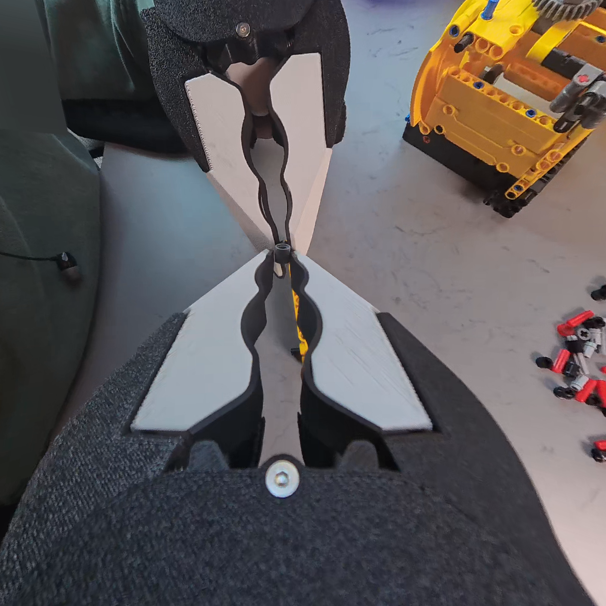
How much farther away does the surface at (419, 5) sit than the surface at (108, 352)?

1.7 inches farther.

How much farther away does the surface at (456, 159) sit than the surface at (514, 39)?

3.1 inches farther.

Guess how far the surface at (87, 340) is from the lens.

Estimated at 9.2 inches.

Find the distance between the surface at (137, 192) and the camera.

Roughly 10.1 inches.

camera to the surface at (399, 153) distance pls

Maybe 9.7 inches.

